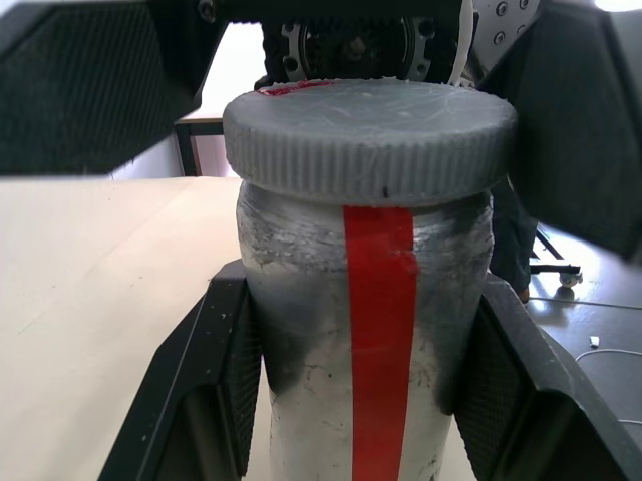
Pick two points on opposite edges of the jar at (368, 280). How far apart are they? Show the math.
Real size ≈ 4.0 cm
Endpoints: (247, 280), (483, 280)
Size in the image = 483 - 247 = 236 px
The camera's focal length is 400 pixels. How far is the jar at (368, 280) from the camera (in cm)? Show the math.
Depth = focal length * real size / size in the image = 400 * 4.0 / 236 = 6.8 cm
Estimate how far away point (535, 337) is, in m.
0.06
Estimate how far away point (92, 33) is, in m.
0.07
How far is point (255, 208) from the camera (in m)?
0.06
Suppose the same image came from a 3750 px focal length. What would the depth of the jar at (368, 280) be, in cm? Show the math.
Depth = focal length * real size / size in the image = 3750 * 4.0 / 236 = 63.6 cm
